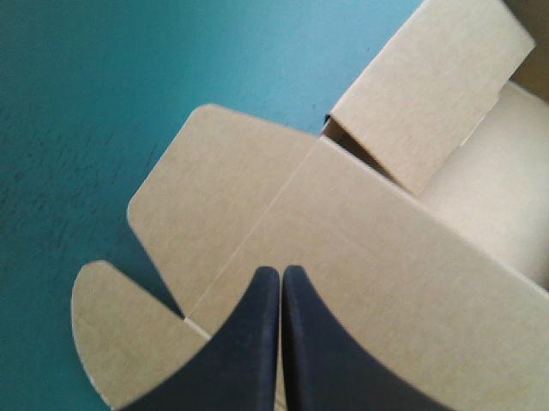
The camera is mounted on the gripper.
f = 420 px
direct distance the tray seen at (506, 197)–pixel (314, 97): 20 cm
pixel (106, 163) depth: 42 cm
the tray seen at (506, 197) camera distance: 39 cm
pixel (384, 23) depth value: 46 cm
